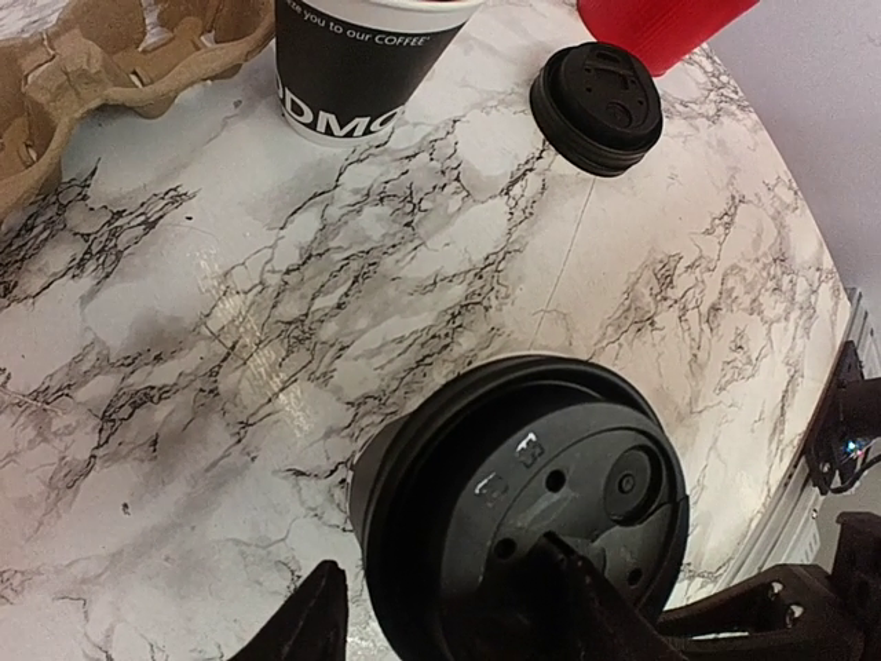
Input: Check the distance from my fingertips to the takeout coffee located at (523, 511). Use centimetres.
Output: About 2.6 centimeters
